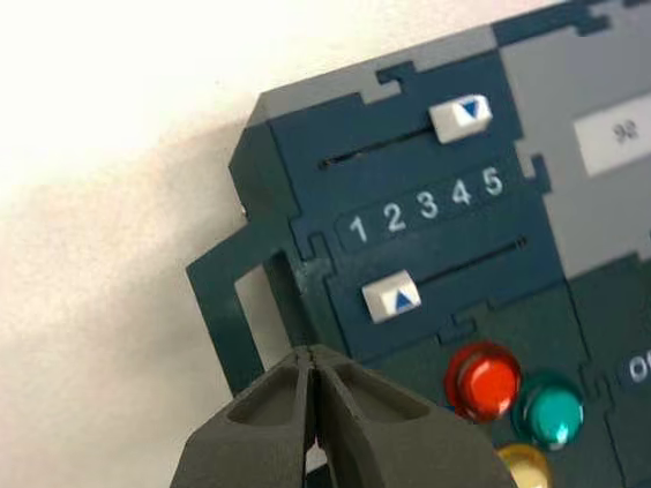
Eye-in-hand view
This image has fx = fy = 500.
Q: In the real world, how wide is the twin slider at <459, 119>?
A: 15 mm
Q: Give an estimate of the overall length of the twin slider at <459, 119>.
A: 21 mm
